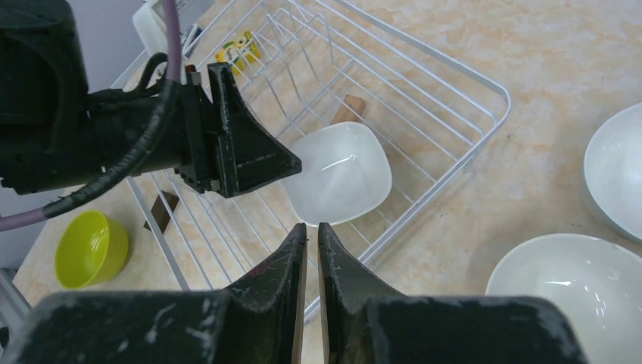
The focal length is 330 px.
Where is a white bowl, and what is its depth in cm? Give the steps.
Pixel: (341, 186)
Edges: (286, 193), (385, 155)
Apparent size = sqrt((385 - 286)**2 + (193 - 155)**2) = 106 px
Real size ~ 11.1 cm
Depth = focal length * real size / apparent size = 330 * 11.1 / 106 = 34.6 cm
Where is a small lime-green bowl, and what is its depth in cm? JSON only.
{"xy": [92, 249], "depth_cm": 50.3}
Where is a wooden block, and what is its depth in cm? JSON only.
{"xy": [359, 106], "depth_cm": 39.9}
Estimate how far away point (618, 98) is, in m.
0.307
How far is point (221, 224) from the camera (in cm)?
44.3
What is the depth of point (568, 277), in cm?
27.6
